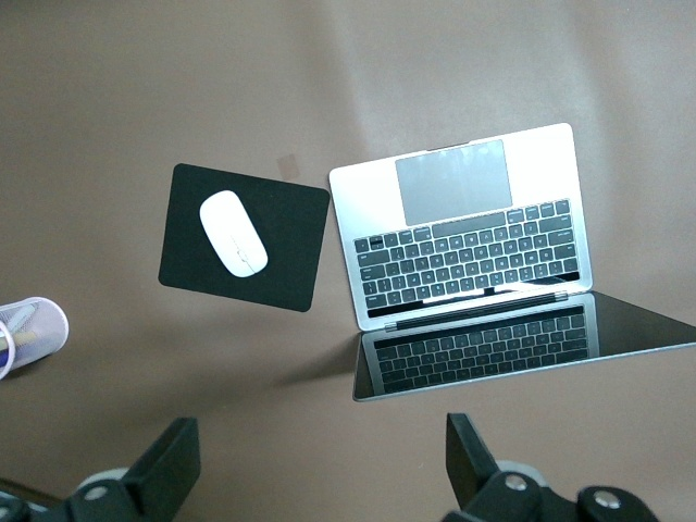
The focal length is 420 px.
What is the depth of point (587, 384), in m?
0.549
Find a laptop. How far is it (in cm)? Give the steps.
Pixel: (460, 233)
Edge pixels: (345, 256), (582, 208)
Span in pixels = √((582 - 345)² + (256 - 208)²) = 242 px
True span ≈ 30.3 cm
Depth = focal length · true span / span in pixels = 420 · 30.3 / 242 = 52.6 cm
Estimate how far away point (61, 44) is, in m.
0.529
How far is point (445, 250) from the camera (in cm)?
53.2
